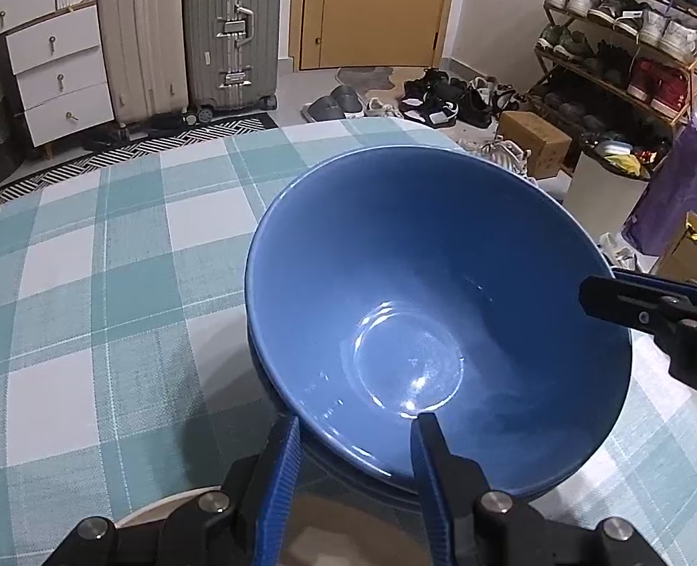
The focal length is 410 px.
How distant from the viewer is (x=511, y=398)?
0.20 m

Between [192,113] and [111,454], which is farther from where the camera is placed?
[192,113]

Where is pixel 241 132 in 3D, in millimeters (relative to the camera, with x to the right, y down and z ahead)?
(-454, -649, 1640)

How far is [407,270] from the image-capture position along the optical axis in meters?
0.24

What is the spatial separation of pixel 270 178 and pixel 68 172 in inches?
60.27

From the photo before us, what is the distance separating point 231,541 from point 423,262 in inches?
7.64

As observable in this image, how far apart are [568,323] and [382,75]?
2.60 metres

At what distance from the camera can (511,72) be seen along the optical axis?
2.14 metres

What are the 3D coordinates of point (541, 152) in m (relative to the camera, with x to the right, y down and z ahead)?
(0.803, -0.560, 1.532)

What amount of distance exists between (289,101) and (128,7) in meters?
1.02

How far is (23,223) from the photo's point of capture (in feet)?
1.28

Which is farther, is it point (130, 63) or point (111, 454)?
point (130, 63)

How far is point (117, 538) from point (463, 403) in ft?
0.59

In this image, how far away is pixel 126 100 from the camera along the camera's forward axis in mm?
1421

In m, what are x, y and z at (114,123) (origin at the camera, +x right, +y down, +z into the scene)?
(-1.069, -0.749, 1.564)

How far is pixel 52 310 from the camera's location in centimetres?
30.7

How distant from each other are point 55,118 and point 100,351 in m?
1.66

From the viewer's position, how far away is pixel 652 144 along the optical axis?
1.31 m

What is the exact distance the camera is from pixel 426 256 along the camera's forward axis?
0.785 feet

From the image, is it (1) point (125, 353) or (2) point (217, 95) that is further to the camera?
(2) point (217, 95)

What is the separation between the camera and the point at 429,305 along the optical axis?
239mm

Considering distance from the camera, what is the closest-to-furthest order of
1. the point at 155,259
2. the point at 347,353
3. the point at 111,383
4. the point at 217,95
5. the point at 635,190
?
the point at 347,353 → the point at 111,383 → the point at 155,259 → the point at 635,190 → the point at 217,95

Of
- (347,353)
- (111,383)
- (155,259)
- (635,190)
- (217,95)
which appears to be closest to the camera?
(347,353)
